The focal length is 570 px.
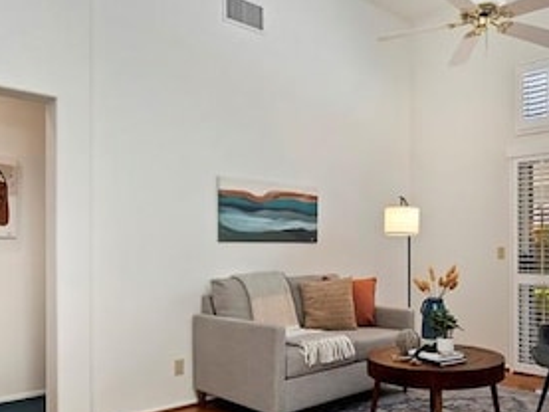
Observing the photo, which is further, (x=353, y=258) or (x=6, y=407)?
(x=353, y=258)

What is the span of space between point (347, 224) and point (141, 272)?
2.11 m

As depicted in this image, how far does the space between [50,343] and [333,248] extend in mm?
2512

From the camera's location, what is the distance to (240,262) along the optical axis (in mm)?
4562

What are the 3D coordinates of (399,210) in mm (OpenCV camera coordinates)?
(1101, 53, 4848)

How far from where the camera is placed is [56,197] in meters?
3.69

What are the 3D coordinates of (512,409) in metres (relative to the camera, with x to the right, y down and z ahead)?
(1.66, 1.42, 3.65)

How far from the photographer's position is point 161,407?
4014mm

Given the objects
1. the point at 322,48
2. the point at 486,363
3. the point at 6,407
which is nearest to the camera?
the point at 486,363

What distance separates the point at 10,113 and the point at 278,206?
2127mm

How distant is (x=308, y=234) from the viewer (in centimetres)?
502

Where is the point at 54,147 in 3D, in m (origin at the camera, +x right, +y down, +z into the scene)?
(-1.29, -0.33, 3.74)

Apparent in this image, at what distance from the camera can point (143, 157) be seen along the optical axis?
4132 millimetres

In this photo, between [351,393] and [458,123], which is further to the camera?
[458,123]

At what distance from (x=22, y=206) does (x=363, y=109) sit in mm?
3098

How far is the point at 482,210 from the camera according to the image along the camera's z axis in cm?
523

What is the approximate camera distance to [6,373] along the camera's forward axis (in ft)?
15.1

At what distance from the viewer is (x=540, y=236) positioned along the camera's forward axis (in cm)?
474

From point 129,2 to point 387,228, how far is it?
2585 millimetres

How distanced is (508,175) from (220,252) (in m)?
2.69

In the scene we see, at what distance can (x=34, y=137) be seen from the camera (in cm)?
487

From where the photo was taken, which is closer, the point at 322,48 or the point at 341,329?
the point at 341,329

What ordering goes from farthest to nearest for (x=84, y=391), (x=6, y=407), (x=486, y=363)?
(x=6, y=407) → (x=84, y=391) → (x=486, y=363)
